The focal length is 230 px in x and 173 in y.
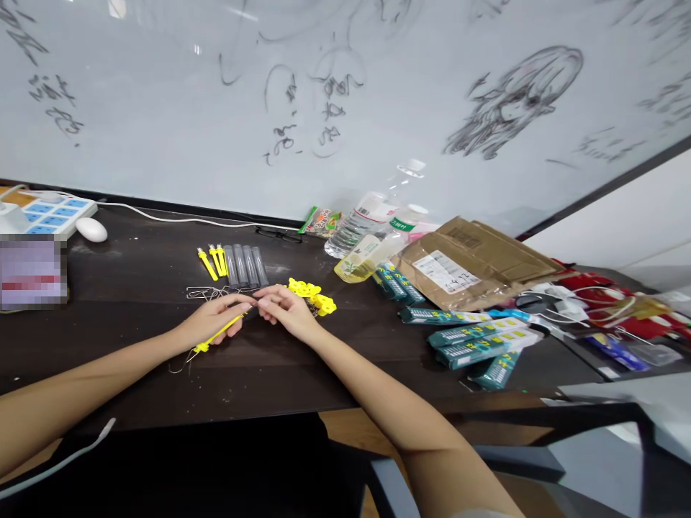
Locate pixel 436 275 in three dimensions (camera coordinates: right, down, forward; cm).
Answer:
(20.3, 5.5, 66.8)

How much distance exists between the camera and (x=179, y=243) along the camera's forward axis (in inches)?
16.73

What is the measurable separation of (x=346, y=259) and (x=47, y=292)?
1.774ft

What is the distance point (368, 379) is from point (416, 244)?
18.34 inches

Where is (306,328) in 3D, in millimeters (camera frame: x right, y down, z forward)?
(-56, 132, 337)

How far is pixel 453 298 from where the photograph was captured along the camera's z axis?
25.36 inches

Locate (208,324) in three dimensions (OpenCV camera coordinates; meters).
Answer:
(-0.176, 0.116, 0.269)

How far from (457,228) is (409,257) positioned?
132 millimetres

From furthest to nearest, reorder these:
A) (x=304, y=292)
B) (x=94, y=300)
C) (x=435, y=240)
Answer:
(x=435, y=240), (x=304, y=292), (x=94, y=300)

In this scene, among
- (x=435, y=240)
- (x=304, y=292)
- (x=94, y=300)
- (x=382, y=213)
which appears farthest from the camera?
(x=435, y=240)

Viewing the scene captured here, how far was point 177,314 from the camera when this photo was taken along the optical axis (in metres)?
0.310

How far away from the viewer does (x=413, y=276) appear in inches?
26.86

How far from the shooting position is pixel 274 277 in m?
0.479

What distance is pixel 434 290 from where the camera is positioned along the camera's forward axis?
0.661 metres

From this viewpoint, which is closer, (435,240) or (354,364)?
(354,364)

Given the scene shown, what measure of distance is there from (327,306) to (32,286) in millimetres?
478

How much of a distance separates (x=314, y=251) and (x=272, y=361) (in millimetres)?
379

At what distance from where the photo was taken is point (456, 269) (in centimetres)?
65.4

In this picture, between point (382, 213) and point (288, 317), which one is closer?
point (288, 317)

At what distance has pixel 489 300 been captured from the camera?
0.635m

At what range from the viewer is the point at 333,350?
1.099 feet

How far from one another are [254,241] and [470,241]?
1.583ft

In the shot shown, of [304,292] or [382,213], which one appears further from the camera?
[382,213]
